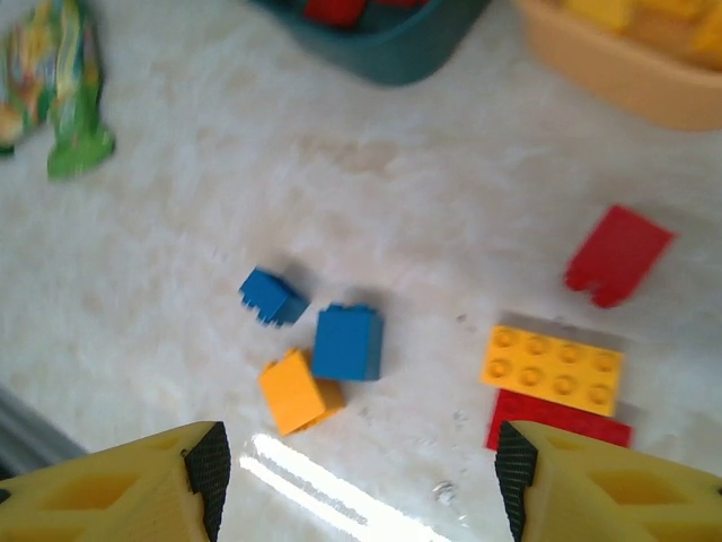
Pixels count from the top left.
1. Measure the sideways offset of the shallow orange plastic tub @ (675, 95) from the jaws. Use centimeters. Spell it out.
fifteen centimetres to the right
2. How much more forward travel do the fingers need to be level with the dark teal tub @ (395, 45)? Use centimeters. Spell it out.
twenty-one centimetres
3. Please report the left/right offset of the dark teal tub @ (395, 45) from the gripper. Use centimeters. Spell it out.
two centimetres to the right
4. How far in the gripper's pointing direction does the shallow orange plastic tub @ (675, 95) lie beyond the fingertips? Use centimeters. Spell it out.
fifteen centimetres
5. In gripper-forward terms, how far away is the blue lego @ (346, 350) from the tips? Use centimeters. Spell it out.
fourteen centimetres
6. To aim the TCP right at the shallow orange plastic tub @ (675, 95), is that up or down in the image?
up
